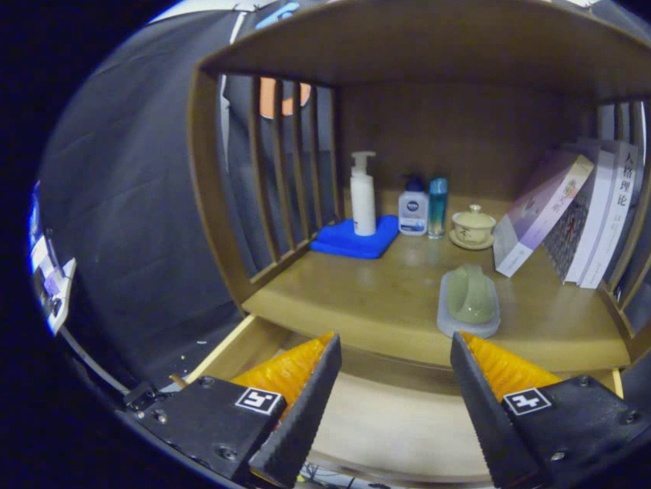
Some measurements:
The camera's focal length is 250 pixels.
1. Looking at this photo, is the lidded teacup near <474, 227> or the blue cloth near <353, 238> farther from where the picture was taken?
the blue cloth
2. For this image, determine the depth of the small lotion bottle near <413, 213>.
18 inches
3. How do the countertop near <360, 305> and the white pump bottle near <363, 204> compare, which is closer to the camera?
the countertop
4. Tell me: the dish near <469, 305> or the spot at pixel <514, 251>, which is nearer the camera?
the dish near <469, 305>
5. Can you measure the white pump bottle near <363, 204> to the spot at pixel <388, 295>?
8 inches
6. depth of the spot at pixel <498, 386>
3 inches
